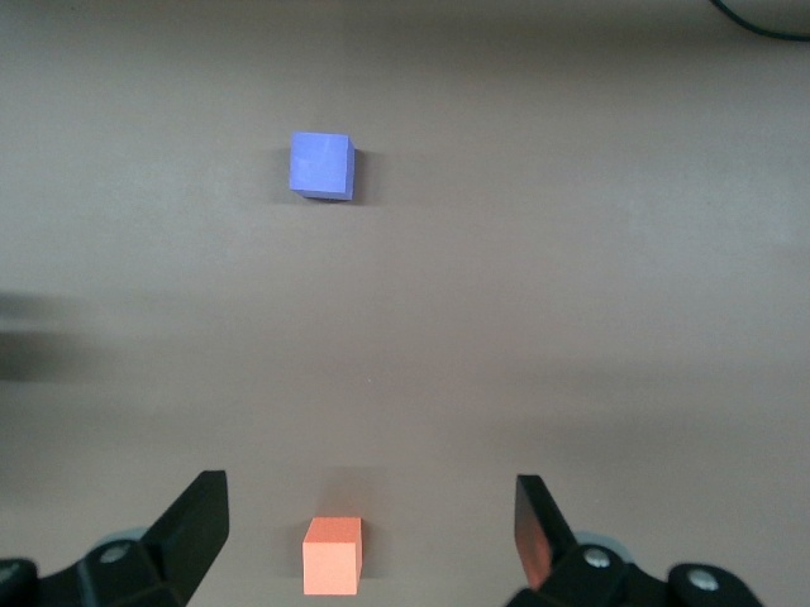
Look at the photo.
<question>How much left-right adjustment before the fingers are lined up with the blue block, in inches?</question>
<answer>3.0 in to the left.</answer>
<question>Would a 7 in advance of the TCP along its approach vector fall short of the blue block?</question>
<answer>Yep.</answer>
